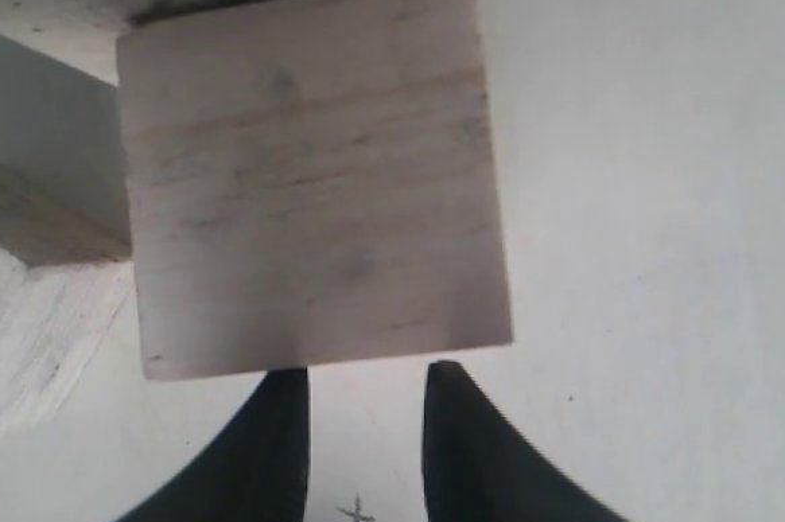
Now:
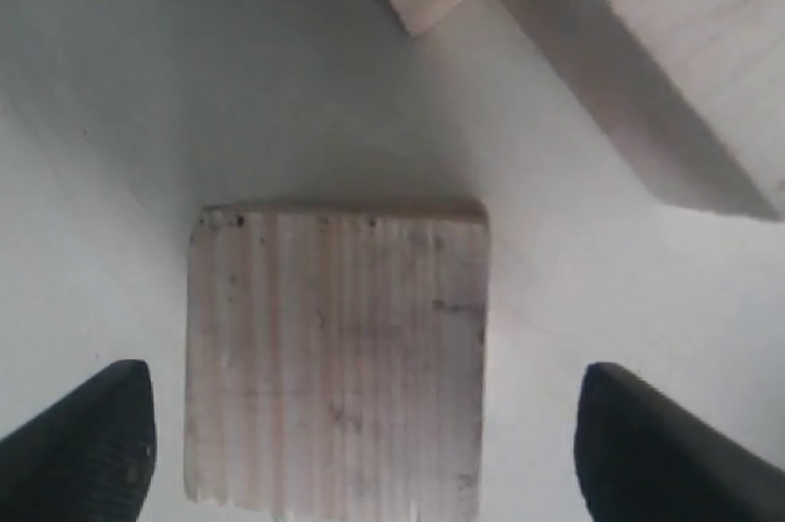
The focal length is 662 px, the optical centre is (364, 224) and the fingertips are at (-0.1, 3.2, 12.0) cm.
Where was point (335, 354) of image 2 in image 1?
out of view
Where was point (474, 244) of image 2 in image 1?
[9, 283]
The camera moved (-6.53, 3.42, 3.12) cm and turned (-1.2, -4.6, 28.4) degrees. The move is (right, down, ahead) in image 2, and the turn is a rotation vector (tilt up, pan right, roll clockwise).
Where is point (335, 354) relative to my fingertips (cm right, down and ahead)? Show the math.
In image 1: out of view, so can't triangulate
Depth ~ 10.6 cm
Right of the camera = (x - centre x) * depth / focal length = (335 - 364) * 10.6 / 662 = -0.5 cm
Down from the camera = (y - centre y) * depth / focal length = (354 - 224) * 10.6 / 662 = 2.1 cm
From the fingertips = (right, down, depth) - fingertips = (-0.5, 2.1, 10.6) - (-0.1, 3.2, 12.0) = (-0.4, -1.1, -1.4) cm
Between the fingers? maybe
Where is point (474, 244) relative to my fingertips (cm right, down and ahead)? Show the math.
In image 1: (9, 283)
Lens distortion: small
With the camera's turn undone = (9, 283) rotated by (1.2, 4.6, -28.4) degrees = (138, 410)
Shift in x = 138 - 474 = -336 px
Pixels from centre = 138 - 364 = -226 px
Depth = (focal length * move right - pixels from centre * move ahead) / shift = (662 * (-6.53) - (-226) * 3.12) / (-336) = (-4322.86 - (-705.12)) / (-336) = -3617.74 / (-336) = 10.8 cm
Right of the camera = (x - centre x) * depth / focal length = (474 - 364) * 10.8 / 662 = 1.8 cm
Down from the camera = (y - centre y) * depth / focal length = (244 - 224) * 10.8 / 662 = 0.3 cm
From the fingertips = (right, down, depth) - fingertips = (1.8, 0.3, 10.8) - (-0.1, 3.2, 12.0) = (1.9, -2.9, -1.2) cm
Between the fingers? no
